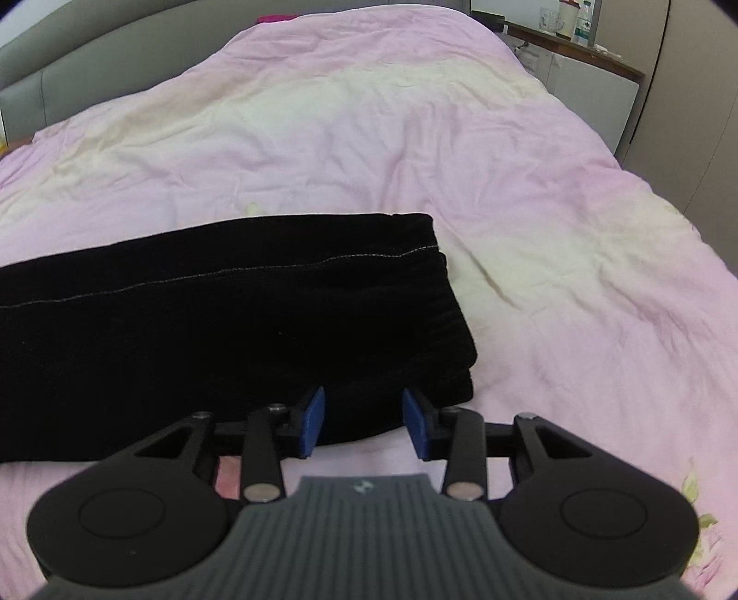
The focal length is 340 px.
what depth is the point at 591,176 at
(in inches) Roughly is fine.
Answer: 14 inches
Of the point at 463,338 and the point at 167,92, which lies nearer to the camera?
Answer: The point at 463,338
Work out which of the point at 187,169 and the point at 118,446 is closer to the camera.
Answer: The point at 118,446
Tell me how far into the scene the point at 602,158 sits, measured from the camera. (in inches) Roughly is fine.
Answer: 14 inches
